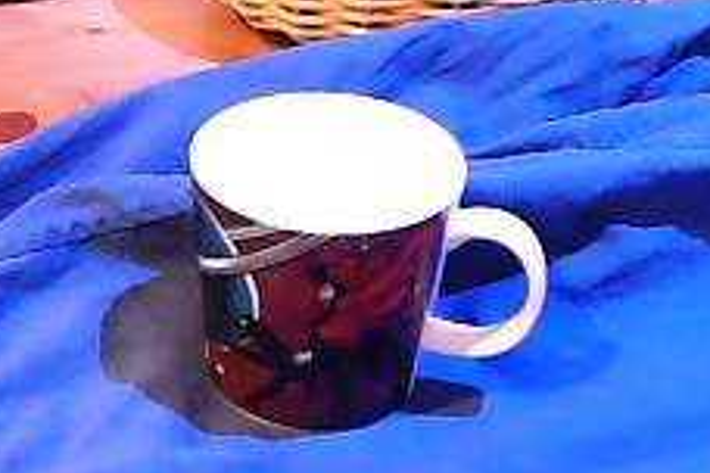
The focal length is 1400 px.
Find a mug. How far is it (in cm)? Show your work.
Pixel: (331, 216)
Edge pixels: (201, 269), (536, 245)
Size in the image = √((536 - 201)² + (269 - 245)²) = 336 px
Physical size ≈ 9.9 cm
Depth = focal length × physical size / size in the image = 1400 × 9.9 / 336 = 41.2 cm
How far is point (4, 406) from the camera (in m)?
0.422
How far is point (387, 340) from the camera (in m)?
0.417
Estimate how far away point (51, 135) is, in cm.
50.4
